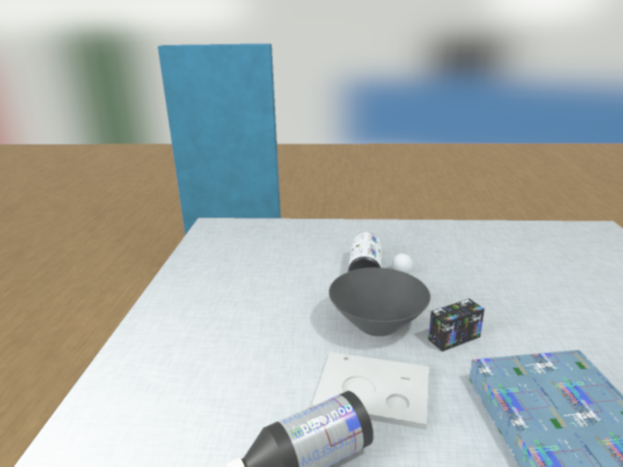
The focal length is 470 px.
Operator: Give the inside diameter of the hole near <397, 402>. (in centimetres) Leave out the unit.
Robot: 3
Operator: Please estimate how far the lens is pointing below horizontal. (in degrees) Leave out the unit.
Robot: 25
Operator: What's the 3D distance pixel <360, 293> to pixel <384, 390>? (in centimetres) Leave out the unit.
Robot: 23
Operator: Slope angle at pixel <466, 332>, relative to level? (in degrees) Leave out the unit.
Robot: 90
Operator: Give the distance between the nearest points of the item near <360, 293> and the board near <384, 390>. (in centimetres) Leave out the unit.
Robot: 5
